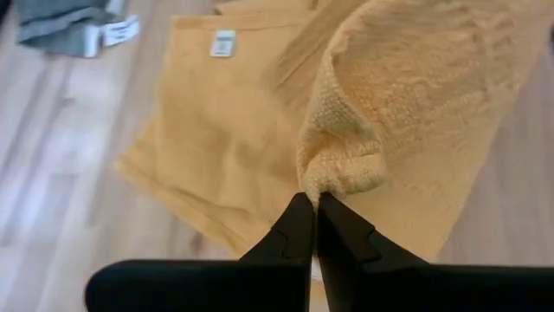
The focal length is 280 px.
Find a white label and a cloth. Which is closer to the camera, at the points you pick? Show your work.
White label: pixel (223, 42), depth: about 31.3 cm
Cloth: pixel (58, 22), depth: about 38.6 cm
Compare the depths: 31.3 < 38.6
Closer to the camera: white label
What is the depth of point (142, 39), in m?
0.374
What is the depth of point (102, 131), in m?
0.330
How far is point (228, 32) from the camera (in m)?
0.317
